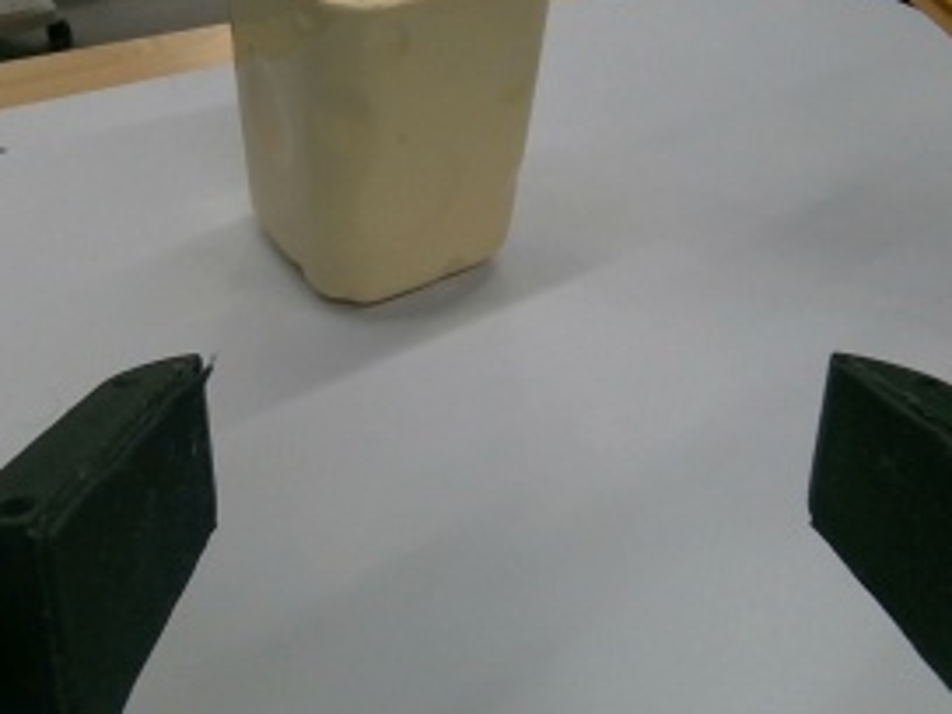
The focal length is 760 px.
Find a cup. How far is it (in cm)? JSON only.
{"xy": [390, 19], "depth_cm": 19.6}
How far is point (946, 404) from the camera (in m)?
0.079
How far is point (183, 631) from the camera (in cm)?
18.6
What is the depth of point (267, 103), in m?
0.238
